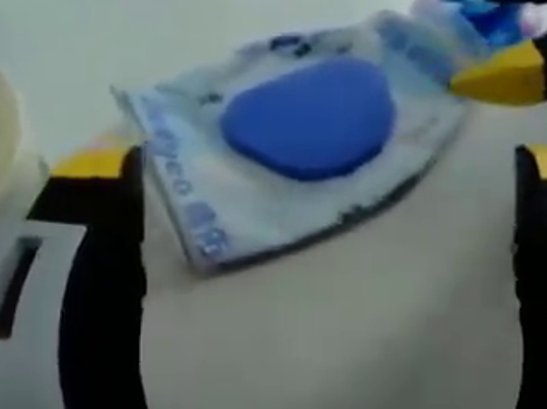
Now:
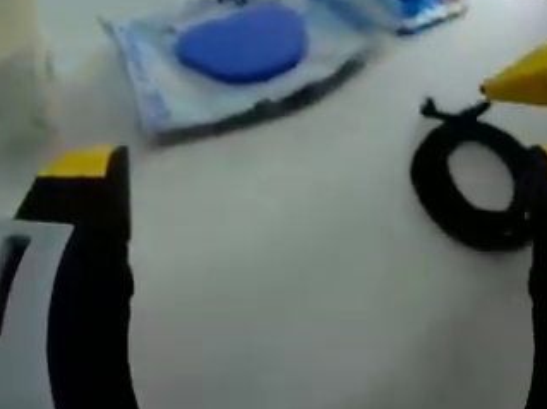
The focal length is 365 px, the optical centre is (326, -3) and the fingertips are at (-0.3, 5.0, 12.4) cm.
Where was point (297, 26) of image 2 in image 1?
[381, 90]
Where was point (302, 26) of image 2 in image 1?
[387, 90]
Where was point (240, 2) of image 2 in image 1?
[301, 50]
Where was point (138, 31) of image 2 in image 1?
[167, 100]
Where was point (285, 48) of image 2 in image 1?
[370, 126]
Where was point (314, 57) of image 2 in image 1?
[403, 134]
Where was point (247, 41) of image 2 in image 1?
[320, 116]
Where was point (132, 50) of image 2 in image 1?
[162, 136]
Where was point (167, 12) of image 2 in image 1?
[206, 68]
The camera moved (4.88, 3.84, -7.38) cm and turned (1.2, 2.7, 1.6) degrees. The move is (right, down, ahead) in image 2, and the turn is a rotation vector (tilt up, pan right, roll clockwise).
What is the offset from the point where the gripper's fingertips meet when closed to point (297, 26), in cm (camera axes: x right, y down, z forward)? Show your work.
Same point in image 1: (381, 90)
Lens distortion: small
Without the rotation = (381, 90) rotated by (-1.2, -2.7, -1.6) degrees = (366, 96)
Shift in y = 96 - 26 = 70 px
Pixels from centre = 96 - (-3) = 99 px
Depth = (focal length * move down - pixels from centre * move ahead) / shift = (365 * 3.84 - 99 * (-7.38)) / 70 = (1401.6 - (-730.62)) / 70 = 2132.22 / 70 = 30.5 cm
Right of the camera = (x - centre x) * depth / focal length = (297 - 326) * 30.5 / 365 = -2.4 cm
Down from the camera = (y - centre y) * depth / focal length = (26 - (-3)) * 30.5 / 365 = 2.4 cm
From the fingertips = (right, down, depth) - fingertips = (-2.4, 2.4, 30.5) - (-0.3, 5.0, 12.4) = (-2.1, -2.6, 18.1) cm
Would the fingertips close on that exact spot? no
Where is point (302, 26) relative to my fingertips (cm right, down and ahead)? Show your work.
Same point in image 1: (387, 90)
Lens distortion: small
Without the rotation = (387, 90) rotated by (-1.2, -2.7, -1.6) degrees = (372, 96)
Shift in x = 372 - 302 = 70 px
Pixels from centre = 372 - 326 = 46 px
Depth = (focal length * move right - pixels from centre * move ahead) / shift = (365 * 4.88 - 46 * (-7.38)) / 70 = (1781.2 - (-339.48)) / 70 = 2120.68 / 70 = 30.3 cm
Right of the camera = (x - centre x) * depth / focal length = (302 - 326) * 30.3 / 365 = -2.0 cm
Down from the camera = (y - centre y) * depth / focal length = (26 - (-3)) * 30.3 / 365 = 2.4 cm
From the fingertips = (right, down, depth) - fingertips = (-2.0, 2.4, 30.3) - (-0.3, 5.0, 12.4) = (-1.7, -2.6, 17.9) cm
Would the fingertips close on that exact spot? no
